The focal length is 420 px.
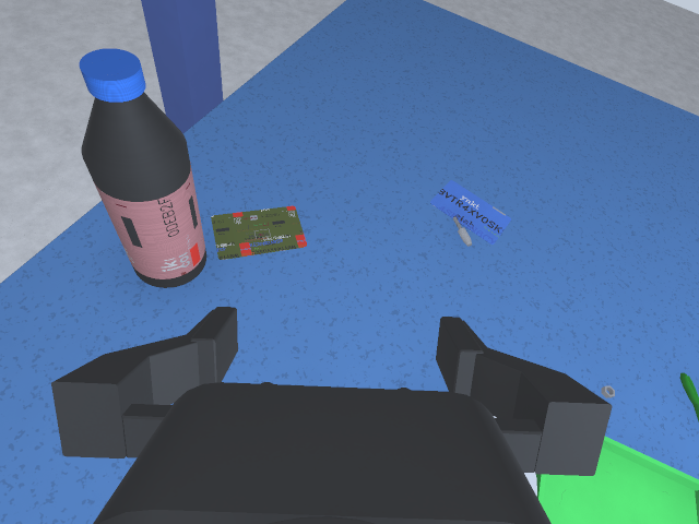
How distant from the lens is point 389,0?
0.744m

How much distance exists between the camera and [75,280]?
35.3 cm

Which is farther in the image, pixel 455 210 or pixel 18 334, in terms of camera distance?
pixel 455 210

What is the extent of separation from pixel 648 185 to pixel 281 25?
2.007m

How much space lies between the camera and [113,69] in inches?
8.80

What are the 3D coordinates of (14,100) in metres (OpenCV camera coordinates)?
(-1.201, -0.578, 1.490)

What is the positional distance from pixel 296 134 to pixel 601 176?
1.364 feet

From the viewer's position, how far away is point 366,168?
0.493 m

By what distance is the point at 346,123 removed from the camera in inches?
20.95

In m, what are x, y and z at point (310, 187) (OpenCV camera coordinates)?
(-0.043, -0.083, 0.460)

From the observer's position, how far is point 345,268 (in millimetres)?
409

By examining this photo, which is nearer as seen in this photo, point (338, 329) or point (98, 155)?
point (98, 155)

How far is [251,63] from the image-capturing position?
1.868 meters

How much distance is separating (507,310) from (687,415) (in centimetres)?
18.6

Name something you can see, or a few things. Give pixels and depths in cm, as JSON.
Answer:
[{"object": "plug", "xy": [463, 233], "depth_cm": 45.3}, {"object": "card", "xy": [257, 231], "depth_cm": 41.3}, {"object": "nut", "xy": [609, 390], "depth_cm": 38.5}, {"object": "bottle", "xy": [141, 171], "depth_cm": 25.5}]

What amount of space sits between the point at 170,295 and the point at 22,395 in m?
0.122

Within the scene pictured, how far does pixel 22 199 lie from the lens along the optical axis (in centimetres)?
127.5

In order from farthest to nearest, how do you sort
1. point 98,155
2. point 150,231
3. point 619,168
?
point 619,168 → point 150,231 → point 98,155
